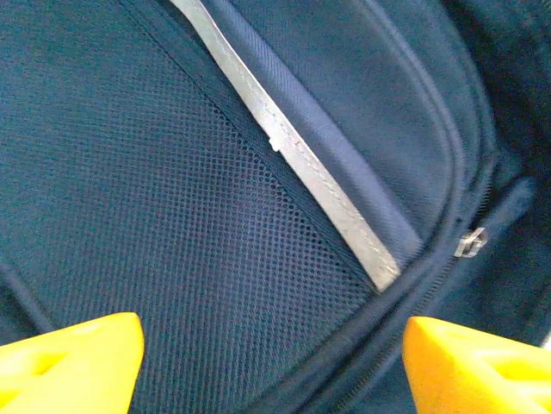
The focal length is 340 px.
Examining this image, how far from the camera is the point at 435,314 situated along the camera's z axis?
13.2cm

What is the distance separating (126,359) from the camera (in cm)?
8.5

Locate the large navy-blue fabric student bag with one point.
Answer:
[172, 173]

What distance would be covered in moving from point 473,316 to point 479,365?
0.262ft

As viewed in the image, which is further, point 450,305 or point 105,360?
point 450,305

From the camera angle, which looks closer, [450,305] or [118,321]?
[118,321]

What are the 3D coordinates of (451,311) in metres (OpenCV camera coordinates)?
(0.072, 0.041, 0.134)

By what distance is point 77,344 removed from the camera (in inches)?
2.85

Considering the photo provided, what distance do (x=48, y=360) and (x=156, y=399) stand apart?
66mm

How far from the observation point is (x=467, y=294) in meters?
0.134

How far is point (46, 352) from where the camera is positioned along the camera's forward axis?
2.81 inches

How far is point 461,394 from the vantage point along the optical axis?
0.067 metres

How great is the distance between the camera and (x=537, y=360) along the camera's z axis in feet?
0.221

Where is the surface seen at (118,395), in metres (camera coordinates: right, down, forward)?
(-0.037, 0.045, 0.082)

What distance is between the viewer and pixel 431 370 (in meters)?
0.079
